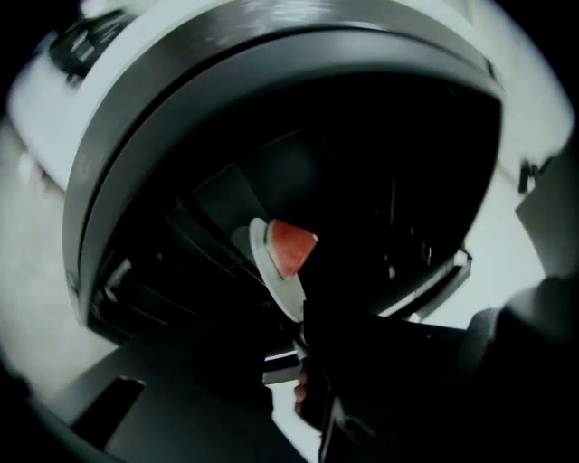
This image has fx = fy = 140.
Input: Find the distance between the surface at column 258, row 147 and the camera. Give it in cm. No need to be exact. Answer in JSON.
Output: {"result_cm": 28}
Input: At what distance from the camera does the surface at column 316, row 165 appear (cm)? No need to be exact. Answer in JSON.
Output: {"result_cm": 33}
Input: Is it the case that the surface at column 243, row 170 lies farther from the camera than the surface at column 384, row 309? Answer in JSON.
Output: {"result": true}
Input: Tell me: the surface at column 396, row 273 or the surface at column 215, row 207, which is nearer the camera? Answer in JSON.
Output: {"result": "surface at column 396, row 273"}
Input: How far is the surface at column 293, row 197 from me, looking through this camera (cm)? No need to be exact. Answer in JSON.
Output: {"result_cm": 38}
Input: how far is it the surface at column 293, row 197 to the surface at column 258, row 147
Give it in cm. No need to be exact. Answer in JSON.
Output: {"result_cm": 16}
